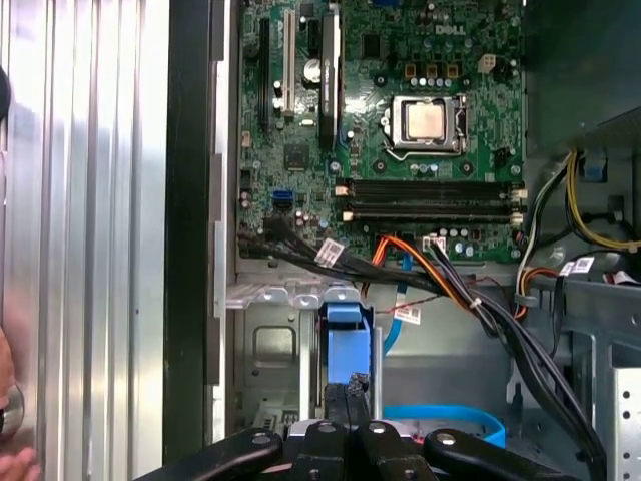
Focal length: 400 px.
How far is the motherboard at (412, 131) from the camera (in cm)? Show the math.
Physical size ≈ 24.3 cm
Endpoints: (240, 131), (522, 131)
Size in pixels = 522 − 240 = 282 px
Distance = focal length × physical size / size in pixels = 400 × 24.3 / 282 = 34.5 cm
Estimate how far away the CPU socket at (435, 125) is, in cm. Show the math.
Physical size ≈ 7.2 cm
Endpoints: (383, 126), (466, 125)
Size in pixels = √((466 − 383)² + (126 − 125)²) = 83 px
Distance = focal length × physical size / size in pixels = 400 × 7.2 / 83 = 34.7 cm
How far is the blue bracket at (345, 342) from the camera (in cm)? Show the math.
Physical size ≈ 2.0 cm
Endpoints: (329, 343), (370, 342)
Size in pixels = √((370 − 329)² + (343 − 342)²) = 41 px
Distance = focal length × physical size / size in pixels = 400 × 2.0 / 41 = 19.5 cm
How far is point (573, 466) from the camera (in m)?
0.28
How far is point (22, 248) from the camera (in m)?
0.35
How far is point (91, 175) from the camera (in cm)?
35.3
